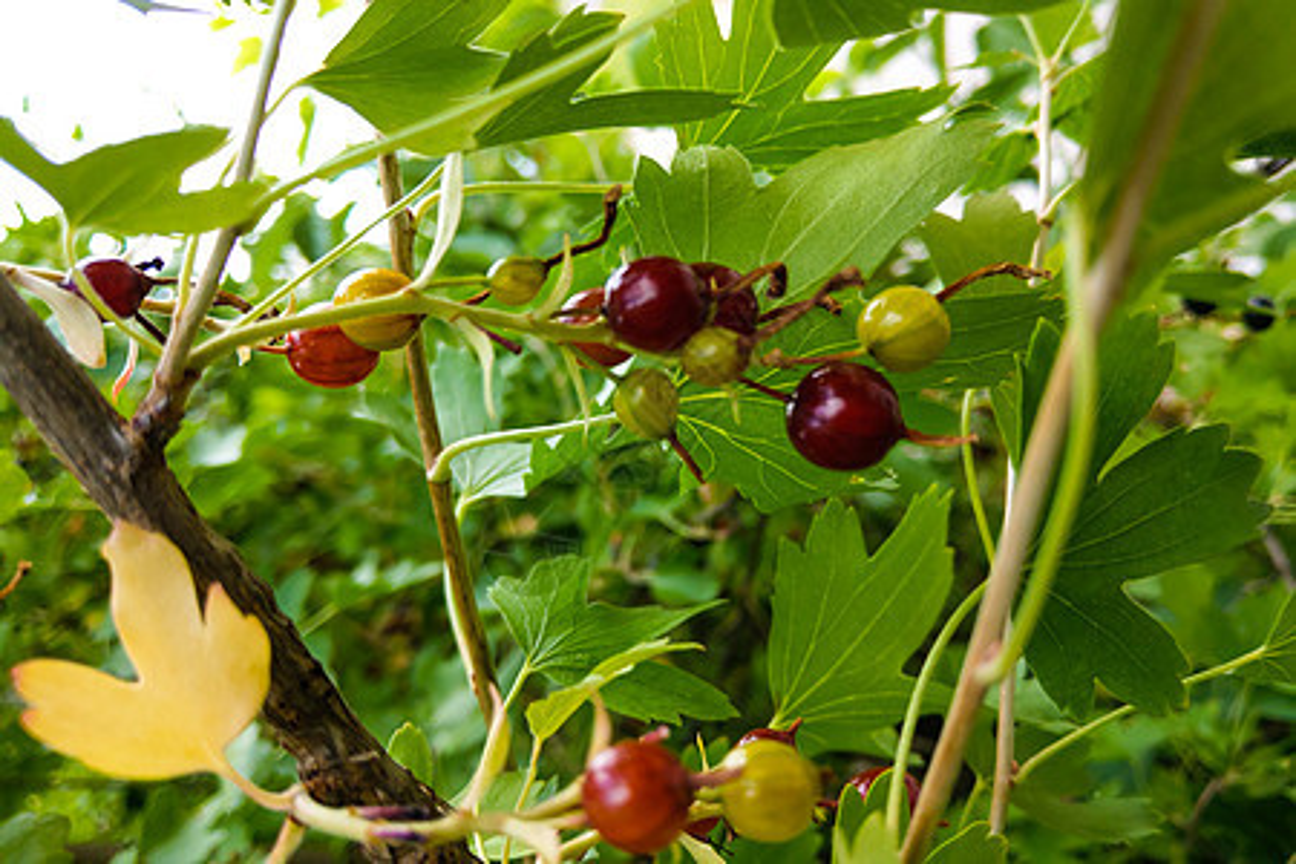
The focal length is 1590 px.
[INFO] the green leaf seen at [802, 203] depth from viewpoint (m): 0.155
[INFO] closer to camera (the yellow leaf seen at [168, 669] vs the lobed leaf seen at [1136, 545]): yellow leaf
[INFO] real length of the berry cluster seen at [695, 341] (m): 0.065
